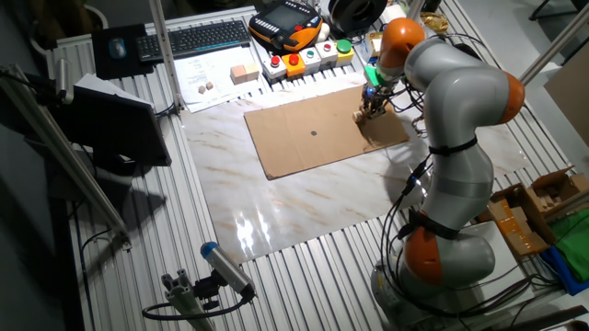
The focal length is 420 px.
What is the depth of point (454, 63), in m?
1.00
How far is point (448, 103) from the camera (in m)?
0.88
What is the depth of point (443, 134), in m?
0.91
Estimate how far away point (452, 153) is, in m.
0.91
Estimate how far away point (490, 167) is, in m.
0.93
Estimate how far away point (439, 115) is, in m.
0.89
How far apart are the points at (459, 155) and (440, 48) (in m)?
0.30
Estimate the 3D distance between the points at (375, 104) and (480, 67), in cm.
58.4
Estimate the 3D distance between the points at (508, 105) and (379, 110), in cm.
61.1
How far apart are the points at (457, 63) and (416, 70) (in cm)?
10.0
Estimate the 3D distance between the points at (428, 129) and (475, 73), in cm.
15.1
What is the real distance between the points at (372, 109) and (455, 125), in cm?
64.4
